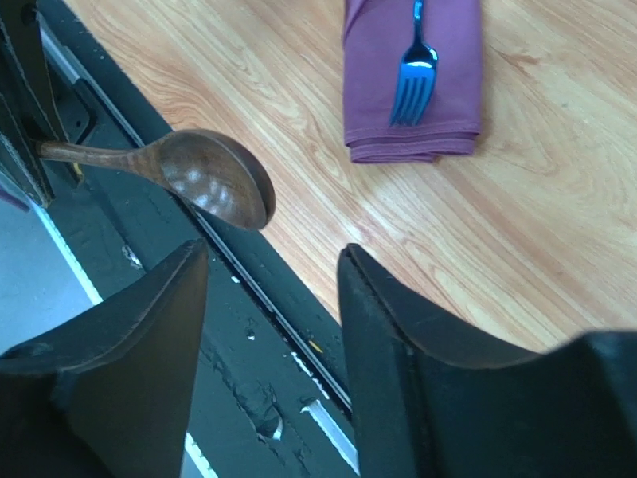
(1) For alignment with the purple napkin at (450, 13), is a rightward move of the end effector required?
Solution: Yes.
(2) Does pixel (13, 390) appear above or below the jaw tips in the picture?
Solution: Below.
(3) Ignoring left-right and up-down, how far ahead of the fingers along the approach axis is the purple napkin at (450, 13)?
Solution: 20.4 centimeters.
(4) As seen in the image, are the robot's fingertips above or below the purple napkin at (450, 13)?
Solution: Below.
